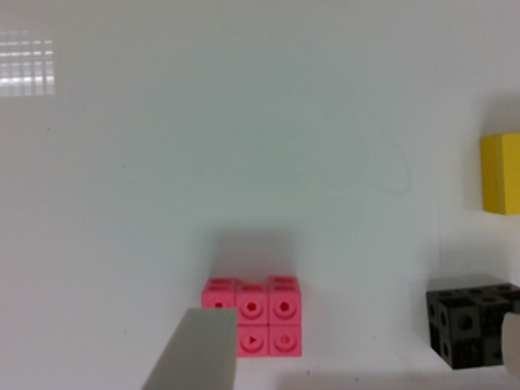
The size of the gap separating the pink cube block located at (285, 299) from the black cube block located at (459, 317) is 8.3 centimeters.
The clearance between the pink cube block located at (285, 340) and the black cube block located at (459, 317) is 8.4 centimeters.
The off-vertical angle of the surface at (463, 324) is 86 deg.
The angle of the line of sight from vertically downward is 3 deg.
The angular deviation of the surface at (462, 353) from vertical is 87 deg.
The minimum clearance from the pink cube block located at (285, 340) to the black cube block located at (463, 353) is 8.6 centimeters.
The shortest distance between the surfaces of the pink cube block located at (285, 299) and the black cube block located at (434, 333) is 8.9 centimeters.
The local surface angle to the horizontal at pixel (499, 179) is 88 deg.
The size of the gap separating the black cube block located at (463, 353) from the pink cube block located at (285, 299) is 8.7 centimeters.
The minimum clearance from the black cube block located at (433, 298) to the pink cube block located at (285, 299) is 8.5 centimeters.
